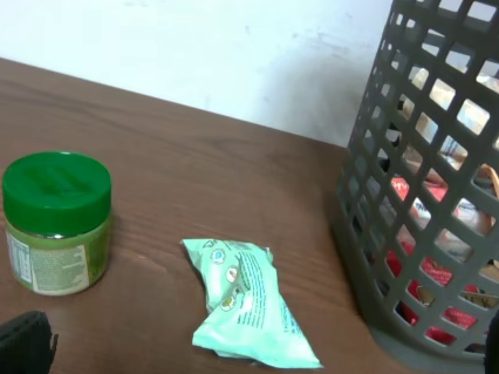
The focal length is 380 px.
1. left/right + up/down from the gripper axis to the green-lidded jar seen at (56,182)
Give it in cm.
11.4cm to the left, 2.5cm down.
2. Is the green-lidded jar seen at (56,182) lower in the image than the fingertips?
No.
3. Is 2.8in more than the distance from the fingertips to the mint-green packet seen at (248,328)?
No.
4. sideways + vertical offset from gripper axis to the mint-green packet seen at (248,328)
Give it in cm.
0.9cm to the right, 10.7cm down.
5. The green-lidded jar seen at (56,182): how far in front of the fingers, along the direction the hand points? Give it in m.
0.152m.
